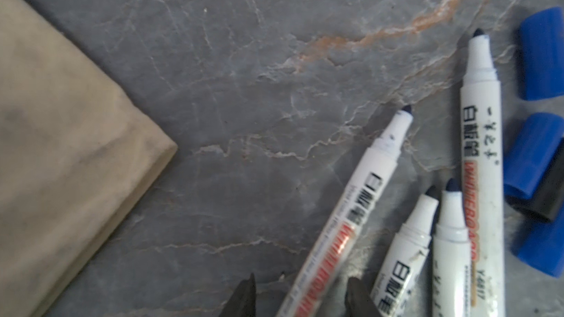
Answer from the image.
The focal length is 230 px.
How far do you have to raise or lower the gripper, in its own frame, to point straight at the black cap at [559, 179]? Up 3.7 cm
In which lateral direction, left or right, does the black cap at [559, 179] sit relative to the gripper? Right
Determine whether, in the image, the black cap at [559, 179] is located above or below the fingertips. Above
